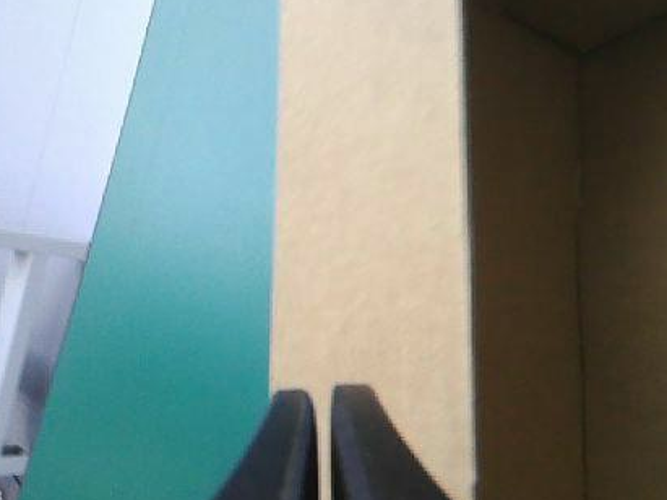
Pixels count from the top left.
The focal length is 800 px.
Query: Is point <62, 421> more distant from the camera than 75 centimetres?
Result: No
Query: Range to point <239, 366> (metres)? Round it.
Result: It's roughly 0.49 metres from the lens.
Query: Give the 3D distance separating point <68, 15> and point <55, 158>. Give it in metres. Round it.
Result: Close to 0.47 metres.
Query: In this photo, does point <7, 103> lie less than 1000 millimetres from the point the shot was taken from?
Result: No
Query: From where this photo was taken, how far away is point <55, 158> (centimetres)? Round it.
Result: It's 240 centimetres away.
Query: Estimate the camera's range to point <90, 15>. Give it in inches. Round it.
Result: It's about 95 inches away.
